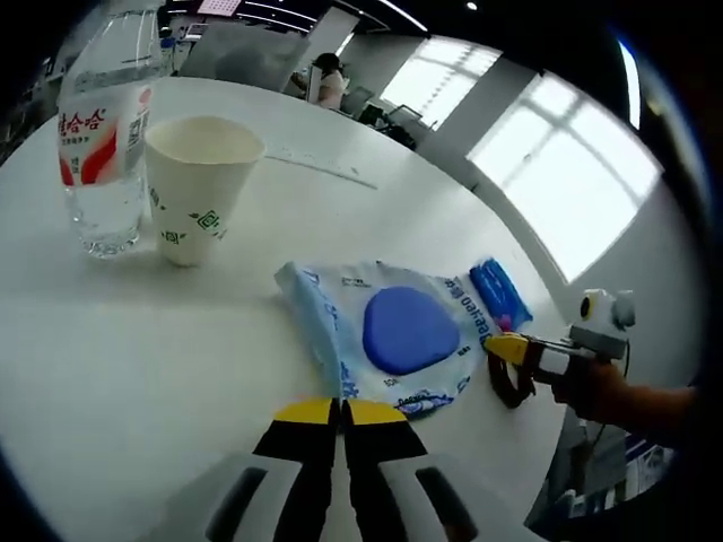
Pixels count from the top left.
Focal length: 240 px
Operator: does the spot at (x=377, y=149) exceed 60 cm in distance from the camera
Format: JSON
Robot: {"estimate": false}
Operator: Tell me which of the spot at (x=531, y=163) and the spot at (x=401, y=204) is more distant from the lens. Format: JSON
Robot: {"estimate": "spot at (x=531, y=163)"}
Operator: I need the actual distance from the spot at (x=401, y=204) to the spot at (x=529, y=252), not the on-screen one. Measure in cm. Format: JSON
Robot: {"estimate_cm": 197.9}
